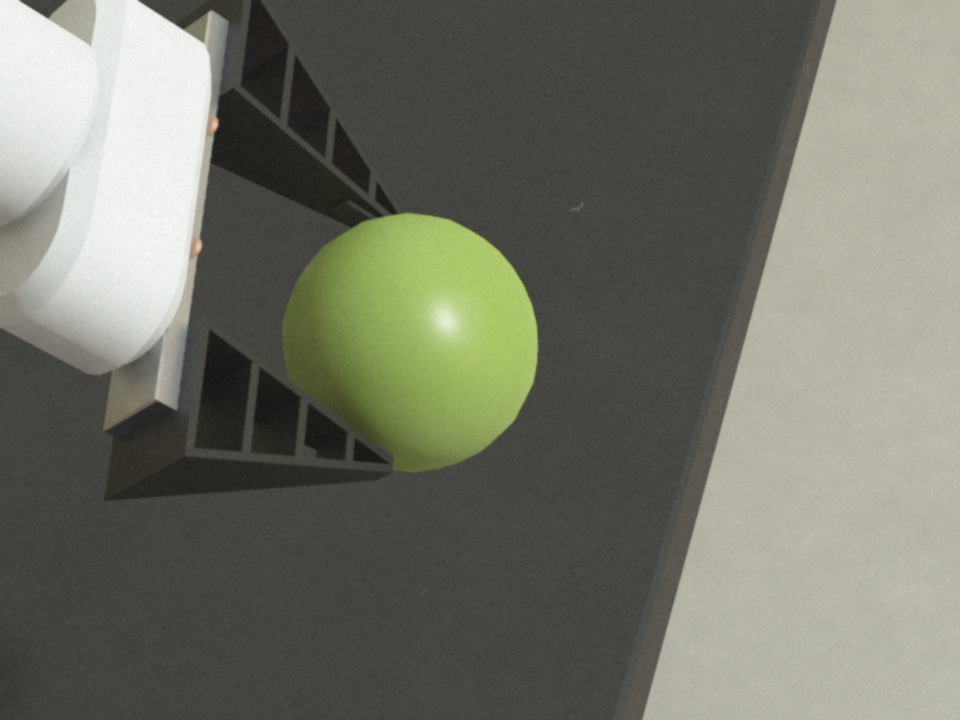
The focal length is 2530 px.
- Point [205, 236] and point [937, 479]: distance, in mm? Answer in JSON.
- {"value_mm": 862}
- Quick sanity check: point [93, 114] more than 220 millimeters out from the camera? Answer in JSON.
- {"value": true}
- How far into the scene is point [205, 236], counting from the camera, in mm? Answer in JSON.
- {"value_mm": 910}
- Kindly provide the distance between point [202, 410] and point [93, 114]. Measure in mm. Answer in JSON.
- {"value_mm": 71}
